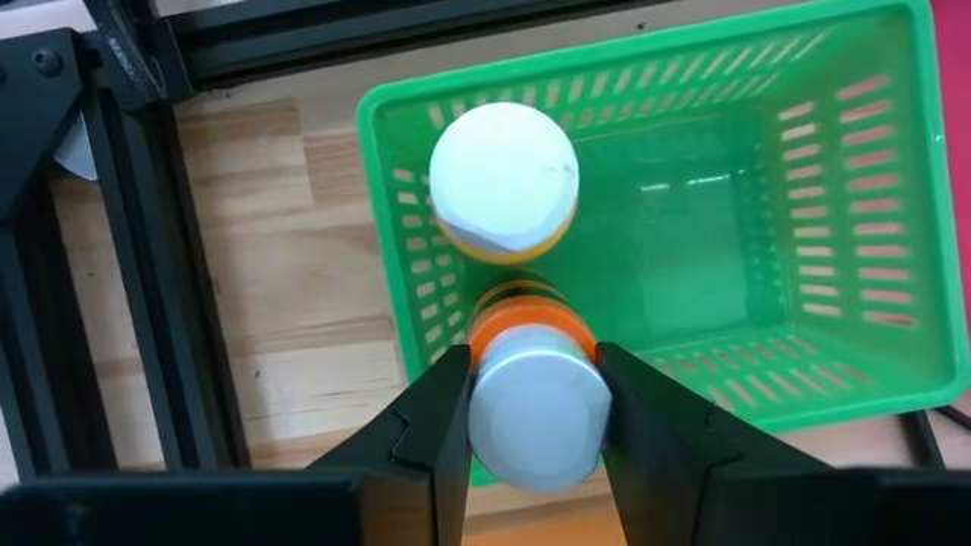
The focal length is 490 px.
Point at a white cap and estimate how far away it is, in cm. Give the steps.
Position in the image: (540, 393)
Edge pixels: (474, 392), (605, 425)
Size in pixels = sqrt((605 - 474)^2 + (425 - 392)^2) = 135 px
Actual size ≈ 2.4 cm
Distance = focal length * actual size / size in pixels = 490 * 2.4 / 135 = 8.7 cm
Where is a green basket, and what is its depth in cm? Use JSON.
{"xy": [753, 258], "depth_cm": 18.6}
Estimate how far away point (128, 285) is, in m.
0.171
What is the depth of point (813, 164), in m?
0.165
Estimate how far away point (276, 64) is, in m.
0.173
